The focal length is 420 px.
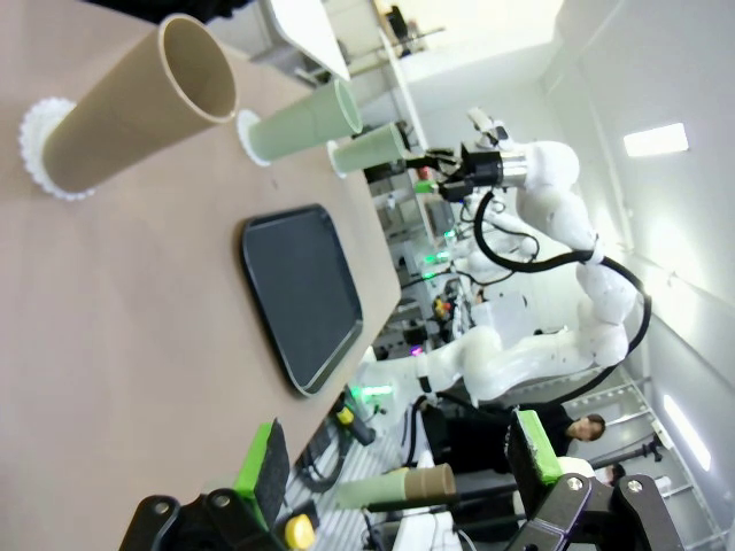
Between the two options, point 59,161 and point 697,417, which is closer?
point 59,161

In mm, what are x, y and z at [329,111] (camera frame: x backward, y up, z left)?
(-561, 243, 55)

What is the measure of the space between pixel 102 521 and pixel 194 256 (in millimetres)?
287

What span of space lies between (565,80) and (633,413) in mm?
3924

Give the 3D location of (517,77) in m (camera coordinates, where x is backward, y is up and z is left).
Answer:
(-4.110, 2.303, -1.683)

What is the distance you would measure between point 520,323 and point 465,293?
44.0 cm

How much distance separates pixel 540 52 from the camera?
141.27 inches

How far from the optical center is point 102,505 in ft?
0.78

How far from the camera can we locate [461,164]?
0.73 metres

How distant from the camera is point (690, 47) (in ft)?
5.79

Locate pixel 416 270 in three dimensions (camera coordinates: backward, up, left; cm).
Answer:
(-259.3, 7.3, -30.3)

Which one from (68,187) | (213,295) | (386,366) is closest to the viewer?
(68,187)

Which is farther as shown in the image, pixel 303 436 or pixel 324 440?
pixel 324 440

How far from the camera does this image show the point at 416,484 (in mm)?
798

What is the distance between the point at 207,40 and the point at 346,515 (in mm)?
909

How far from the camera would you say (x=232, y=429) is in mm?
410

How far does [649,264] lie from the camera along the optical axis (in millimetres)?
3418

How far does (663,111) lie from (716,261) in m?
1.19

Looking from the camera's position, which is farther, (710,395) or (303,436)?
(710,395)

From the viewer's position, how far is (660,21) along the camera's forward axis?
1932mm

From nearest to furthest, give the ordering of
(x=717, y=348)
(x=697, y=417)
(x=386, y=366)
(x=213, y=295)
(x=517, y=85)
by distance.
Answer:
1. (x=213, y=295)
2. (x=386, y=366)
3. (x=717, y=348)
4. (x=697, y=417)
5. (x=517, y=85)

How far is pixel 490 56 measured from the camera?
3548 mm

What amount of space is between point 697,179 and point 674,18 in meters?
1.17
